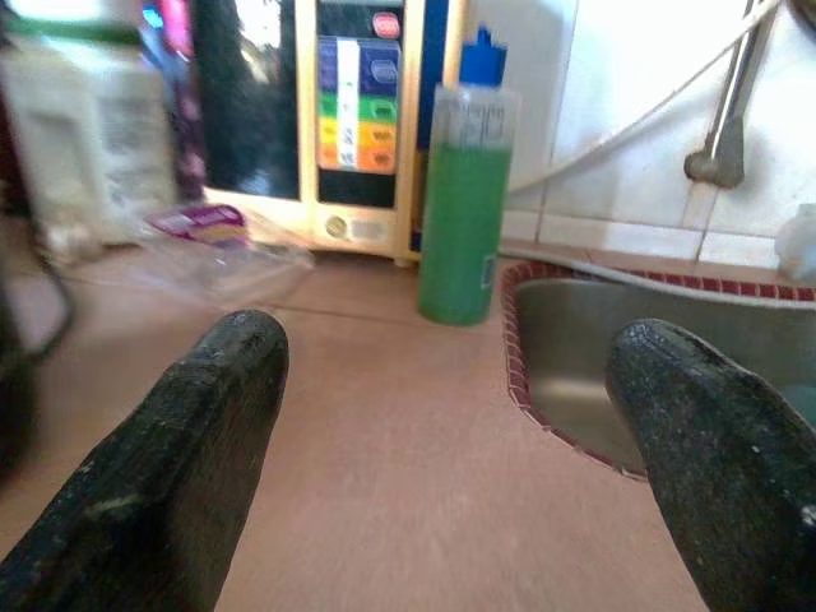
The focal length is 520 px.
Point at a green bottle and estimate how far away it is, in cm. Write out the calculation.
Pixel: (464, 212)
Endpoints: (445, 322), (487, 31)
Span in pixels = √((487 − 445)² + (322 − 31)²) = 294 px
True span ≈ 19.8 cm
Depth = focal length × true span ÷ span in pixels = 520 × 19.8 ÷ 294 = 35.0 cm
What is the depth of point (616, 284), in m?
0.529
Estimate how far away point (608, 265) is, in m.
0.553
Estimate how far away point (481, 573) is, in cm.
19.8
